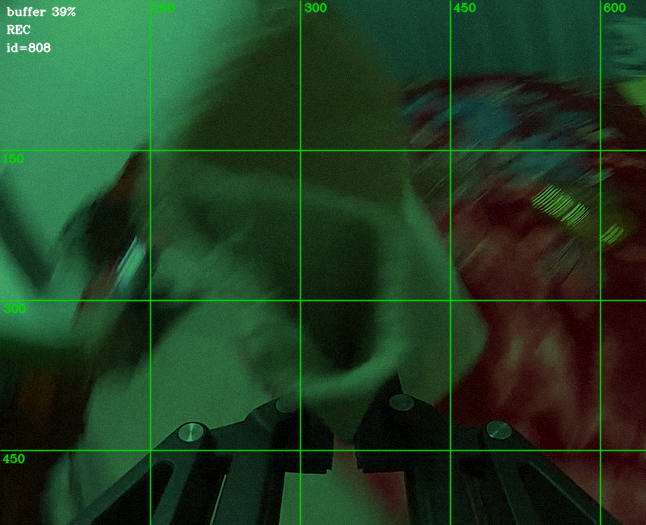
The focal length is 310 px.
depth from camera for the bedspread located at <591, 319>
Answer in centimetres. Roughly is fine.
15 cm.

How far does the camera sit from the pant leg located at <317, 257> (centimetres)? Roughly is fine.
7 cm.

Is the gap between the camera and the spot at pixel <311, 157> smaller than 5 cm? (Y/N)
N.

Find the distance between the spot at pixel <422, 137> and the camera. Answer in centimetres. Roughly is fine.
55 cm.

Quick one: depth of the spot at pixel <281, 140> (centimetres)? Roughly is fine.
7 cm.

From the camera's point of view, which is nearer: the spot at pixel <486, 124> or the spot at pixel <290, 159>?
The spot at pixel <290, 159>.

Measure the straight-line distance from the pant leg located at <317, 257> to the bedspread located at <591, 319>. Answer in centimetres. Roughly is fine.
20 cm.

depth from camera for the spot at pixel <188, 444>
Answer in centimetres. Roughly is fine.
6 cm.

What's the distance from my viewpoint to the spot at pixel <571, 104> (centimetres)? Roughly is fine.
48 cm.

